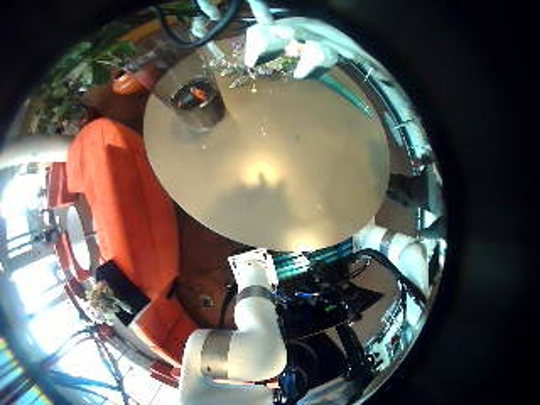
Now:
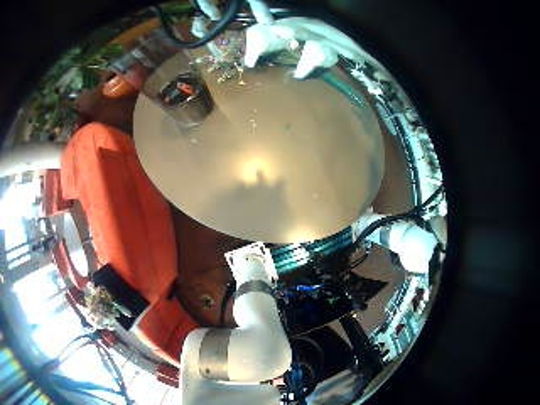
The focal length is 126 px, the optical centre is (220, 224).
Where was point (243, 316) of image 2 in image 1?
[244, 319]
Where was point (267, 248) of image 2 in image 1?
[269, 255]
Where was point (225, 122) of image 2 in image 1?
[235, 129]
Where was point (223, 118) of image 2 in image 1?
[234, 126]
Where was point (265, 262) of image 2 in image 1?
[267, 268]
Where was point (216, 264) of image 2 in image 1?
[217, 265]
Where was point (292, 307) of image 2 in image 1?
[290, 313]
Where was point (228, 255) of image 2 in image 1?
[231, 260]
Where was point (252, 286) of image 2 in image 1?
[253, 291]
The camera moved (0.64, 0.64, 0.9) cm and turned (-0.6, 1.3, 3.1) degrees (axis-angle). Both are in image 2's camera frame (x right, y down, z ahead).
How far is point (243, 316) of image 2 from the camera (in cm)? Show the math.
Match in image 1: (244, 319)
Lens distortion: too large to triangulate
Depth ≈ 19.3 cm
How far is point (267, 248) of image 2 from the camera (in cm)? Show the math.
Match in image 1: (269, 255)
Lens distortion: small
Without the rotation = (269, 255) rotated by (0.6, -1.3, -3.1) degrees = (267, 251)
Parallax in y = 251 − 248 = 3 px, too small to triangulate
Depth ≈ 36.9 cm
